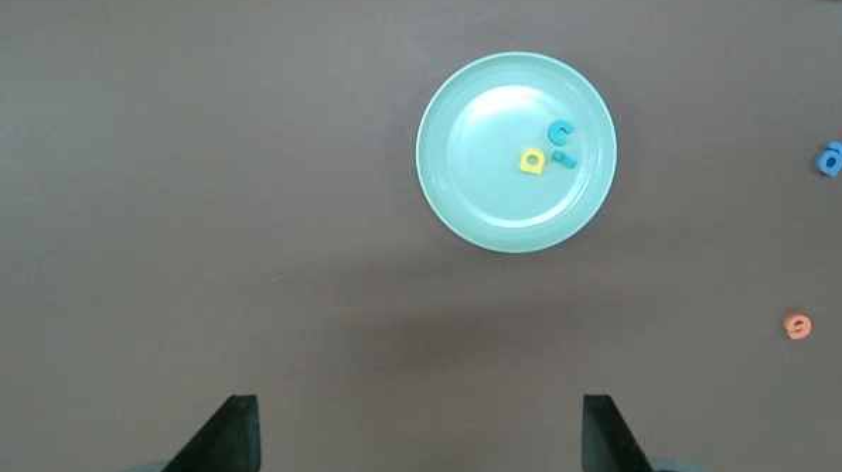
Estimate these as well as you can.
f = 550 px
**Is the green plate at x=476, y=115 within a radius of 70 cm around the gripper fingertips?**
yep

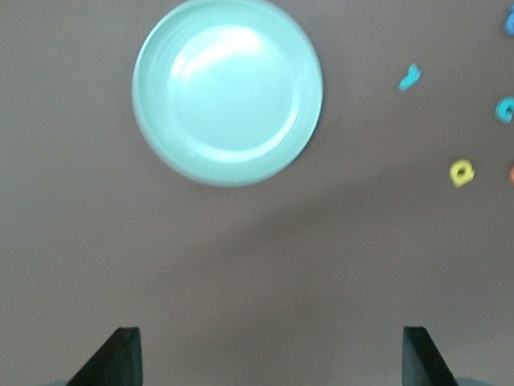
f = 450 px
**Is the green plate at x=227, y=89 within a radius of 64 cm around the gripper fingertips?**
yep

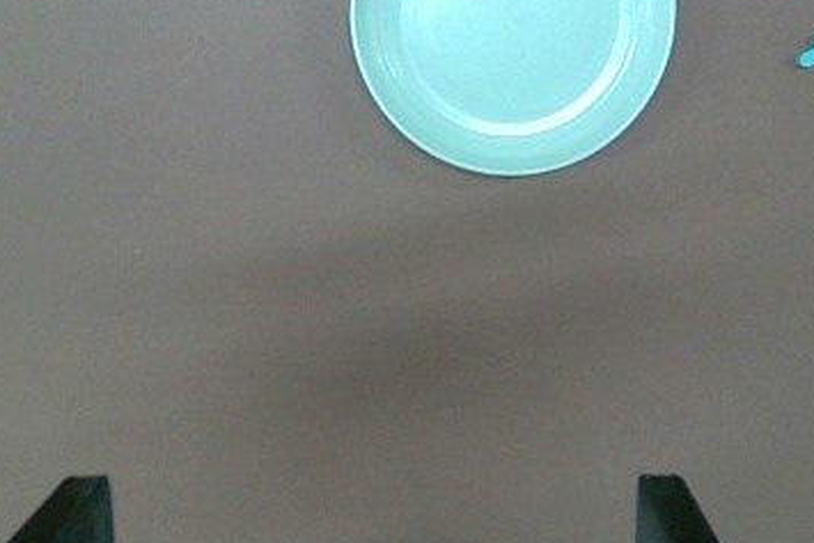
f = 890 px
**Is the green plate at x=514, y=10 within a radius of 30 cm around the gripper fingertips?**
nope

